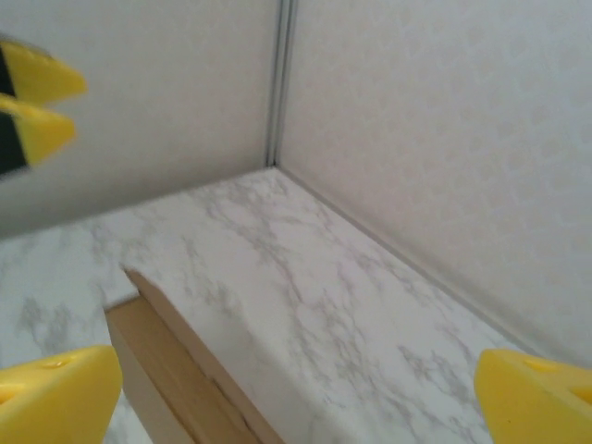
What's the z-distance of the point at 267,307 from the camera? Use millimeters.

594 mm.

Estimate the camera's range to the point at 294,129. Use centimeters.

92.5 cm.

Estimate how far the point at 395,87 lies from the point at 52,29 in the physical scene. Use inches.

22.4 in.

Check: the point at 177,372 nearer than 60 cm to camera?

Yep.

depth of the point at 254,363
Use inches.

20.1 in.

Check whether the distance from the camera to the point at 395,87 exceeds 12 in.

Yep.

